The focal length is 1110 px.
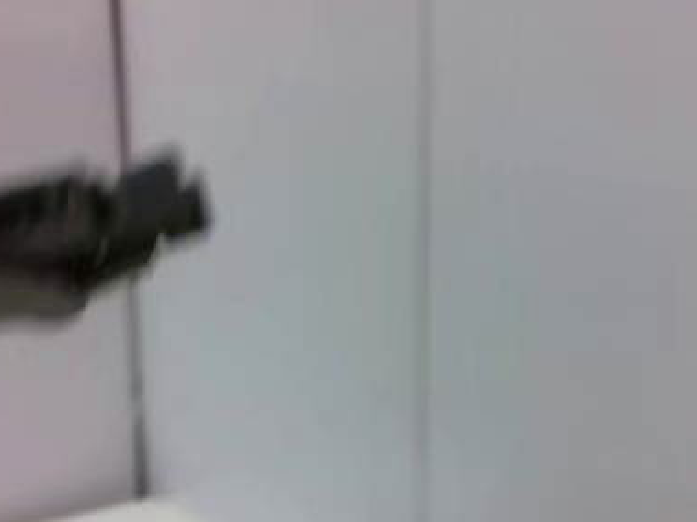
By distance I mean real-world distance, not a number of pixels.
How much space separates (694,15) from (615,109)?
4.8 cm

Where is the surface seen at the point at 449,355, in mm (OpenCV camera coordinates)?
(50, 47, 551)

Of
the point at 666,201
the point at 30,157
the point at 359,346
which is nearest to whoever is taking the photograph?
the point at 666,201

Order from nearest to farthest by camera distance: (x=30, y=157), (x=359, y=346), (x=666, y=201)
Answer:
(x=666, y=201) → (x=359, y=346) → (x=30, y=157)

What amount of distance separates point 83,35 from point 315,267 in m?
0.336

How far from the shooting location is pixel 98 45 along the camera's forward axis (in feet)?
2.864

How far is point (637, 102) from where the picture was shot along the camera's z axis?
437 millimetres

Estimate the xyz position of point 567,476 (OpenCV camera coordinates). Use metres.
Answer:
(0.097, 0.095, 0.491)

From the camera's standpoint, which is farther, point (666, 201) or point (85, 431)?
point (85, 431)

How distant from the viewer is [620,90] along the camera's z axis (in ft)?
1.456

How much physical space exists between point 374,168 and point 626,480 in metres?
0.213

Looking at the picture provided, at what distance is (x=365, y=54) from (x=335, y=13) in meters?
0.034

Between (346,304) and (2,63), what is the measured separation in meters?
0.374

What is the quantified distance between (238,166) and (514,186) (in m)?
0.262

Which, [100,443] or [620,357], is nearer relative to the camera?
[620,357]

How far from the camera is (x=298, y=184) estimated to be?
655 mm

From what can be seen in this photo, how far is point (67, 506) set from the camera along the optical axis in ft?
2.972

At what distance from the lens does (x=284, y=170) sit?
668 mm

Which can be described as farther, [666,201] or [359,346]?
[359,346]

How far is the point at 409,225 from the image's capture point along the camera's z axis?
22.32 inches

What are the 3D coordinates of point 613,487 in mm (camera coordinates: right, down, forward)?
(111, 96, 469)

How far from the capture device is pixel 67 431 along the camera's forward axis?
2.940 ft

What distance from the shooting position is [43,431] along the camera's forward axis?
2.902ft
